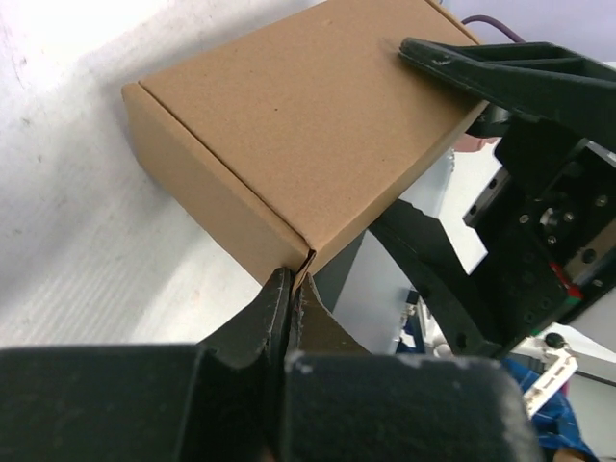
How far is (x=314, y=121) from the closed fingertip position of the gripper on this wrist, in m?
0.06

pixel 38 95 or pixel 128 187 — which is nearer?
pixel 38 95

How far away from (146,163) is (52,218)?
4.4 centimetres

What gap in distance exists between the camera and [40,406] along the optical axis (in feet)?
0.10

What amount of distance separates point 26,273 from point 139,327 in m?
0.07

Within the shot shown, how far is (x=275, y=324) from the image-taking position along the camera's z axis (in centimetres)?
9.1

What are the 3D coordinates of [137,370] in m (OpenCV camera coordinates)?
(-0.015, 0.012, 0.032)

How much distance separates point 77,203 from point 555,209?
0.683 ft

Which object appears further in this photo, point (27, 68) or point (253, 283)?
point (253, 283)

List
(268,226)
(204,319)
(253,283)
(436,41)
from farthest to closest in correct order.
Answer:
(253,283), (204,319), (436,41), (268,226)

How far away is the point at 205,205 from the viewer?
0.507 ft

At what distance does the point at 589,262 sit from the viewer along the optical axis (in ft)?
0.50

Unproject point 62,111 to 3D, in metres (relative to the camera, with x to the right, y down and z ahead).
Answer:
(-0.093, -0.047, 0.143)

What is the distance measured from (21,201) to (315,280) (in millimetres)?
266

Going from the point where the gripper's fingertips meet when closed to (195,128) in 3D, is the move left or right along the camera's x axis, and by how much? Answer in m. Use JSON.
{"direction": "left", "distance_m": 0.035}

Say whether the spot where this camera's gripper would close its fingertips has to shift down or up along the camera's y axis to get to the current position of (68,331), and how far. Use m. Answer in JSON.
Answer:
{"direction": "down", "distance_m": 0.025}

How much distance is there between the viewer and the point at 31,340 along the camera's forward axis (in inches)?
5.91

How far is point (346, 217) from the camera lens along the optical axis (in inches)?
5.29

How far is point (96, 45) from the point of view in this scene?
0.488ft

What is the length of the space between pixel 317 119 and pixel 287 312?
0.279ft

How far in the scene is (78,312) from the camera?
165 millimetres

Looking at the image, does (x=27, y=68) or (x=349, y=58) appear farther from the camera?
(x=349, y=58)

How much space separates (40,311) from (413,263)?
0.571ft

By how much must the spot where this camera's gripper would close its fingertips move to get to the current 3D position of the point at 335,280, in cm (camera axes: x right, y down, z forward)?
(3.8, 3.3, 27.2)

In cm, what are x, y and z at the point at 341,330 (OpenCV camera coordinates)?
(0.8, 2.2, 8.7)

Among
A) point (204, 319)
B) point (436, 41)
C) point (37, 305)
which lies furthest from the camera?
point (204, 319)

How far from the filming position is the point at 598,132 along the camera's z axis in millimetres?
141
